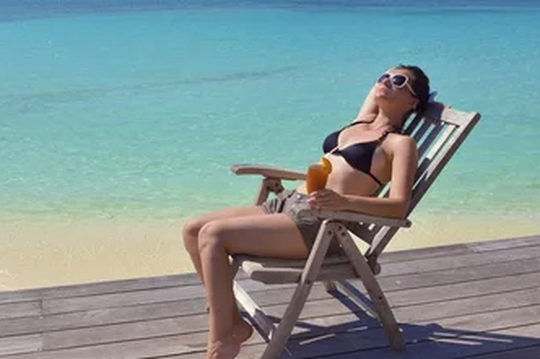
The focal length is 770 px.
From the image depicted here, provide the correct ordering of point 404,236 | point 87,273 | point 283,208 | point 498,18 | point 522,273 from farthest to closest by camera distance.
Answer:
1. point 498,18
2. point 404,236
3. point 87,273
4. point 522,273
5. point 283,208

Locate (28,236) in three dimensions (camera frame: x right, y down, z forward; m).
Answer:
(-2.11, 0.50, 6.55)

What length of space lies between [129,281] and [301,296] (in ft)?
3.76

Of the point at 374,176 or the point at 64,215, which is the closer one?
the point at 374,176

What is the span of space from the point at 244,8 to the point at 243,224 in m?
51.2

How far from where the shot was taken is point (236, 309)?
294cm

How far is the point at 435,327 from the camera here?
11.3 feet

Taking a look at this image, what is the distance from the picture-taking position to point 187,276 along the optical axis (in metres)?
3.82

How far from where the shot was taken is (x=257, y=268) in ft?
9.35

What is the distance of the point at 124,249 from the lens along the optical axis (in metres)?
6.32

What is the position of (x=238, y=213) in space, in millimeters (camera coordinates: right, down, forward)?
(-135, 144, 3237)

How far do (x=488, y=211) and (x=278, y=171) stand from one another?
4910 mm

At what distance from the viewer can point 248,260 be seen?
9.52ft

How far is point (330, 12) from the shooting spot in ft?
158

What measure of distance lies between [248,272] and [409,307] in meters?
1.09

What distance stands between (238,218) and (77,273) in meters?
3.15

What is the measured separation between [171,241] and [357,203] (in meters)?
3.92

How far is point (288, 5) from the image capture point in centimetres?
5940

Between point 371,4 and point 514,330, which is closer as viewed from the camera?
point 514,330

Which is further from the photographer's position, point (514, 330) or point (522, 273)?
point (522, 273)

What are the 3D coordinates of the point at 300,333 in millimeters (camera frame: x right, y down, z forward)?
(124, 656, 3310)

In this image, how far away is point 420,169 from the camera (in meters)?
3.30

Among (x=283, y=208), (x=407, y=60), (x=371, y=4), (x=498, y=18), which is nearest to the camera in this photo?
(x=283, y=208)
